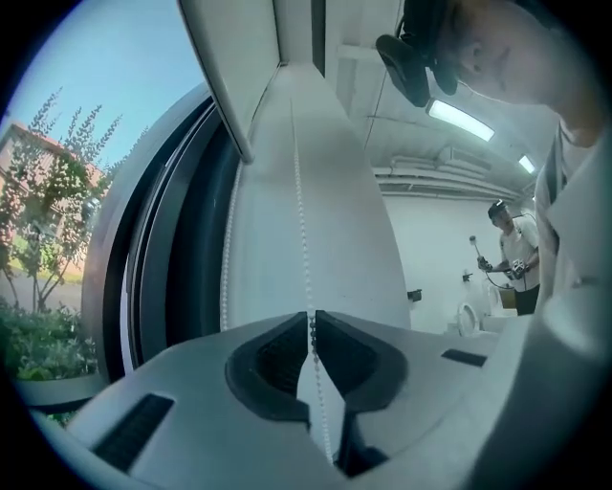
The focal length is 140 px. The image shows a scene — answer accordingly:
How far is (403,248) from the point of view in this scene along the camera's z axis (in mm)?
1651

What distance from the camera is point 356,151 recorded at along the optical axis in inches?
8.31

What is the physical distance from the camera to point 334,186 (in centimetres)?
18.8

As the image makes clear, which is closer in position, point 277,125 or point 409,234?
point 277,125

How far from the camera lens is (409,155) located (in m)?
1.568

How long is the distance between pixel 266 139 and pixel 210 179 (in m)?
0.142

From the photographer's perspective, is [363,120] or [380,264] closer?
[380,264]

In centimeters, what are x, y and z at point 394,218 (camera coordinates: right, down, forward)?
(118.7, -34.2, 179.3)

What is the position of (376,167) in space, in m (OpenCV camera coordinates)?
(0.797, -0.883, 1.479)

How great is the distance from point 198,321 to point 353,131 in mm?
379

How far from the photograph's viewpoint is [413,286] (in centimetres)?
148.4

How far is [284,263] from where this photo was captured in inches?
6.48

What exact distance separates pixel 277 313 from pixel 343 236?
4.49 inches

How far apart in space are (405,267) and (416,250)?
307 millimetres

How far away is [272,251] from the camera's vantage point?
17.0cm

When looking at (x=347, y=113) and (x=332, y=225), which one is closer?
(x=332, y=225)

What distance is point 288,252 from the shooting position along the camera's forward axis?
0.168 metres
